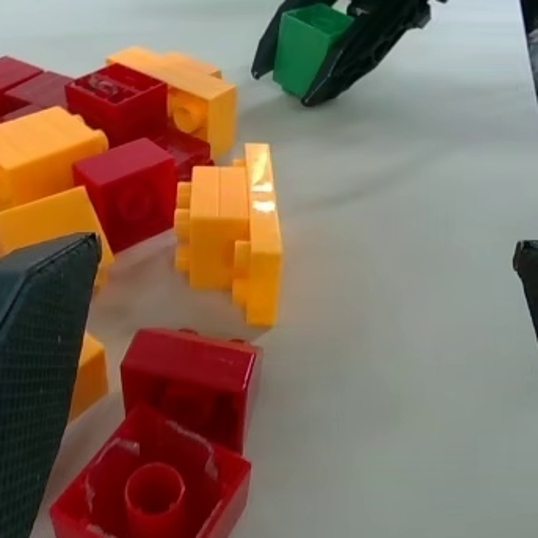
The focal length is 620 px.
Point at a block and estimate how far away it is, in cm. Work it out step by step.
Location: (312, 52)
Edges: (278, 82), (326, 5)
Apparent size = sqrt((326 - 278)**2 + (82 - 5)**2) = 91 px
Physical size ~ 4.7 cm
Depth = focal length * physical size / apparent size = 620 * 4.7 / 91 = 32.0 cm
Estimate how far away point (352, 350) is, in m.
0.188
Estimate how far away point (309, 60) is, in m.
0.317
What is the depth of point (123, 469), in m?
0.134
